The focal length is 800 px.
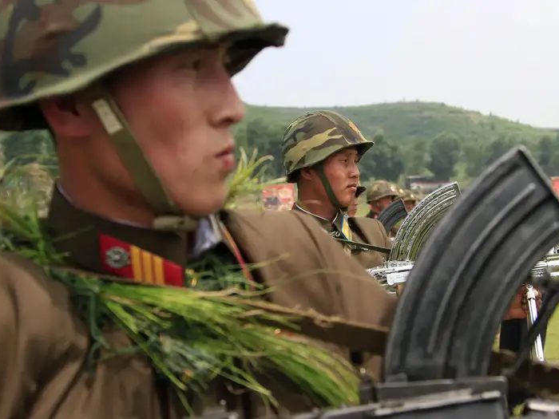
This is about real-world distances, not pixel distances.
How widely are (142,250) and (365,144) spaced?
415cm

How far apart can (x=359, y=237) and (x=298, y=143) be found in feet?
4.22

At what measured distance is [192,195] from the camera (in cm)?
183

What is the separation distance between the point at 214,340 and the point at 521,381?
0.71 meters

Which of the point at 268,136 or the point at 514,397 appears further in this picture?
the point at 268,136

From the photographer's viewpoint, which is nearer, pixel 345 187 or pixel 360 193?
pixel 345 187

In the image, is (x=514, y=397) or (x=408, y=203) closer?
(x=514, y=397)

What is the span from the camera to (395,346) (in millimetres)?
1837

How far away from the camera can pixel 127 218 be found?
1927mm

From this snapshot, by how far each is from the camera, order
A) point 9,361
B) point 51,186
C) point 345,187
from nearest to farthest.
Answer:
point 9,361 → point 51,186 → point 345,187

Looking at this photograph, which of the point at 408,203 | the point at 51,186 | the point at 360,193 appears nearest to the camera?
the point at 51,186

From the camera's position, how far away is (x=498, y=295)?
6.17ft

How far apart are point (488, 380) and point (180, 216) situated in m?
0.78

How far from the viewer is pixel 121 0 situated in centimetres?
174

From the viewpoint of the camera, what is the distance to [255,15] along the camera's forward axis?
6.12 feet

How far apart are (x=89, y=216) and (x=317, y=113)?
4.24 m

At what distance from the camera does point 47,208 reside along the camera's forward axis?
77.8 inches

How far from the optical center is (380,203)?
12814mm

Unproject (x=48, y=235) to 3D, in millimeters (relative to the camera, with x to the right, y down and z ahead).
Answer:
(-556, 63, 1921)

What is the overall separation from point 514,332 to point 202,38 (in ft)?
19.4

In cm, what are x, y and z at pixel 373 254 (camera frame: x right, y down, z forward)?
(76, 37, 643)

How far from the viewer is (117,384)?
176 cm

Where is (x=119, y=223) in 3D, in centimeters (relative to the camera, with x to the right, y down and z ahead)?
(-38, 3, 190)
